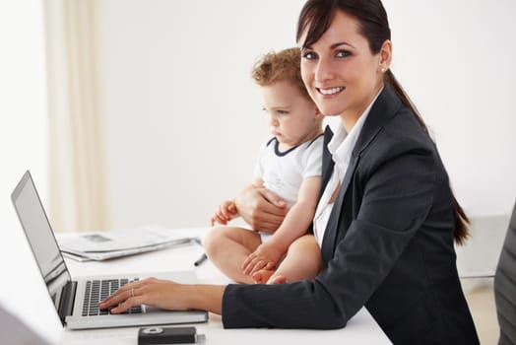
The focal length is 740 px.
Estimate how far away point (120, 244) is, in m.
2.048
